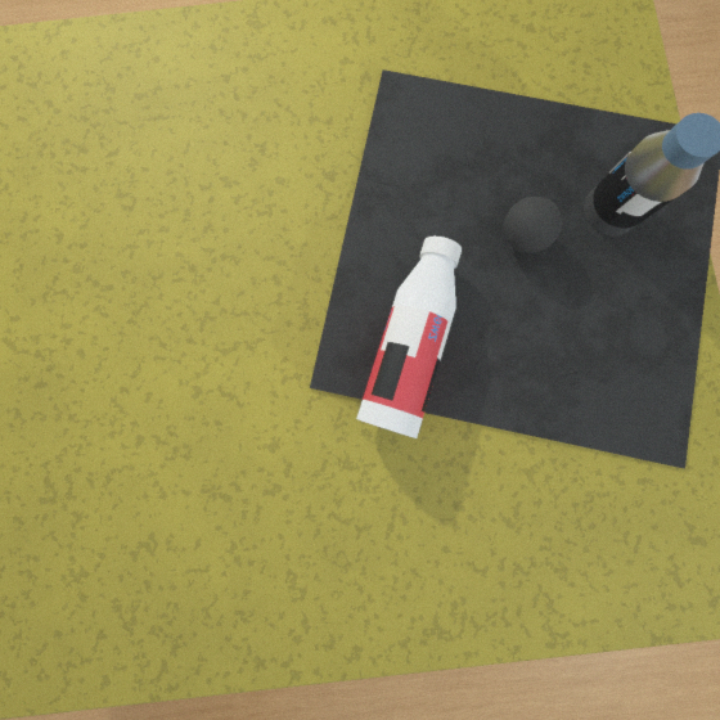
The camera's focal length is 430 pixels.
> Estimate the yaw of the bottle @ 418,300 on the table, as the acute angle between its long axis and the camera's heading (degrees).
22
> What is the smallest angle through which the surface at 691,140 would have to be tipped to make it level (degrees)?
0
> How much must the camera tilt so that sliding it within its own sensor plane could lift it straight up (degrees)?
83
